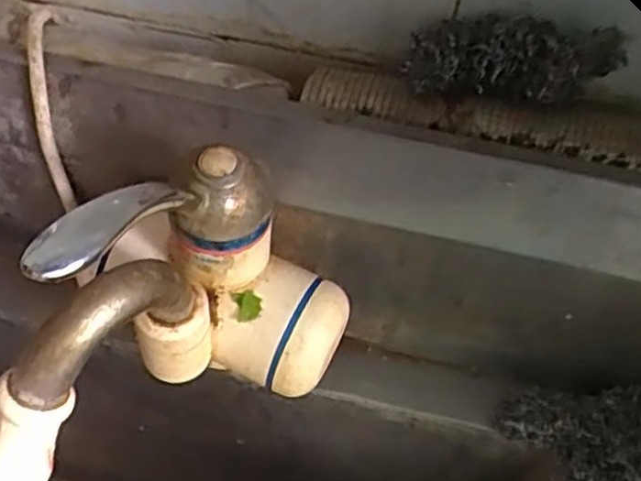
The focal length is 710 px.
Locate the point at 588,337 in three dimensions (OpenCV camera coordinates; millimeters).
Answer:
(155, 56, 409)

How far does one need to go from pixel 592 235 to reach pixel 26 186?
32.1cm

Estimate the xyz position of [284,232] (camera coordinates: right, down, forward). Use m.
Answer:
(-0.020, -0.005, 0.398)

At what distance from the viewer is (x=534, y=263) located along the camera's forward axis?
377 mm

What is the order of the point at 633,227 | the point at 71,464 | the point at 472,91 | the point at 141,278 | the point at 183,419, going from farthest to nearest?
the point at 71,464
the point at 183,419
the point at 472,91
the point at 633,227
the point at 141,278

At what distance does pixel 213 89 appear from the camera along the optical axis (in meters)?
0.387

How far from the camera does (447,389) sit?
44.4 centimetres

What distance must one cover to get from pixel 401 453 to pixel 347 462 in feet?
0.148

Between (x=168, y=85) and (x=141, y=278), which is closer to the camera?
(x=141, y=278)

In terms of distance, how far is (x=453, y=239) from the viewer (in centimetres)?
38.2

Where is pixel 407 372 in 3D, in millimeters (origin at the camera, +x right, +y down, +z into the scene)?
(56, 84, 451)

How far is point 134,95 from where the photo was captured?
0.383 metres

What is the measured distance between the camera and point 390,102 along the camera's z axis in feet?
1.315

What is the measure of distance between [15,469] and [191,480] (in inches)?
12.04

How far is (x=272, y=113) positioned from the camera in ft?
1.258

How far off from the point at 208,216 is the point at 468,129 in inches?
6.47

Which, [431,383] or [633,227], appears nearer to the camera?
[633,227]

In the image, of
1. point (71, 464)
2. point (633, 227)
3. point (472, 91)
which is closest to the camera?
point (633, 227)

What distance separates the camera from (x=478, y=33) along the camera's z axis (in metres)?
0.405

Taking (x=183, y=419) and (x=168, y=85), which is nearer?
(x=168, y=85)

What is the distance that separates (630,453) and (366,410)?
0.151 metres

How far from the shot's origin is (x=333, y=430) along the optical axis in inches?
18.33

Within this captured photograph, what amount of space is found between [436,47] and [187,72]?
141mm
